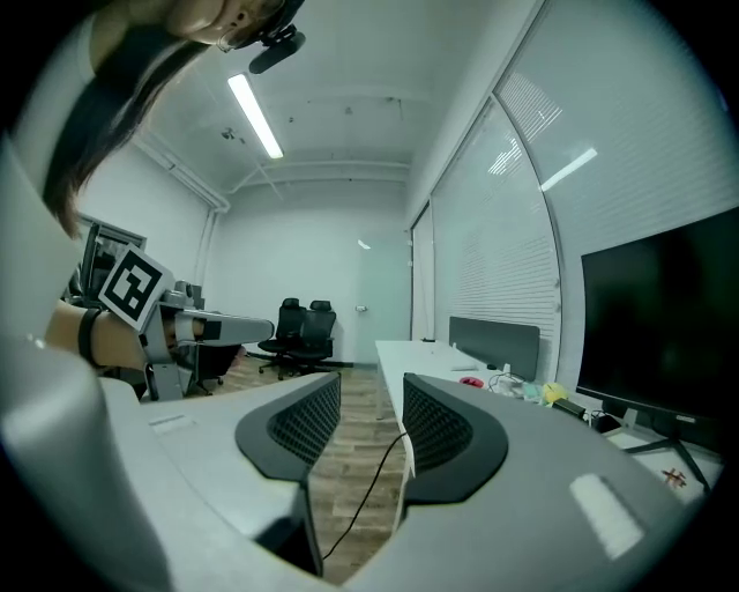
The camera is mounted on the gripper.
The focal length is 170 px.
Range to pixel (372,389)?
Estimated at 1.94 meters.
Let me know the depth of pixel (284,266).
Around 2.76 meters.
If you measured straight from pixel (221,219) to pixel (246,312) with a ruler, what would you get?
They're about 2.16 meters apart.
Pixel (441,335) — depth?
Roughly 1.48 meters.
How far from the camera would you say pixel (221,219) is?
Looks like 2.86 meters.
